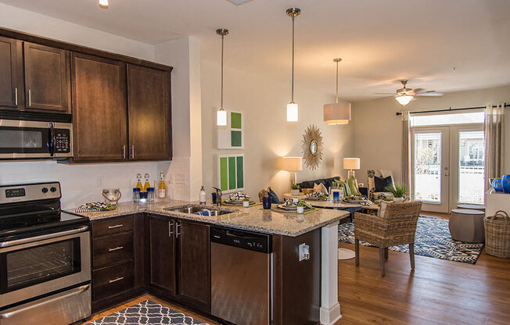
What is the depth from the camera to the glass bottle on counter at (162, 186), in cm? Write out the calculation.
Opposite edges: (162, 171), (162, 198)
True span across the line of sight: about 33.1 cm
Span in pixels = 198 - 171 = 27 px
Focal length: about 340 px
Distance = focal length * true span / span in pixels = 340 * 33.1 / 27 = 416.8 cm
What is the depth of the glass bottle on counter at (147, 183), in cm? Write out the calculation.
Opposite edges: (147, 173), (146, 191)
True span across the line of sight: about 22.1 cm
Span in pixels = sqrt((147 - 146)^2 + (191 - 173)^2) = 18 px
Distance = focal length * true span / span in pixels = 340 * 22.1 / 18 = 417.4 cm
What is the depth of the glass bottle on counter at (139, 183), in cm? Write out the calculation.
Opposite edges: (137, 173), (140, 191)
True span across the line of sight: about 21.9 cm
Span in pixels = sqrt((140 - 137)^2 + (191 - 173)^2) = 18 px
Distance = focal length * true span / span in pixels = 340 * 21.9 / 18 = 413.7 cm
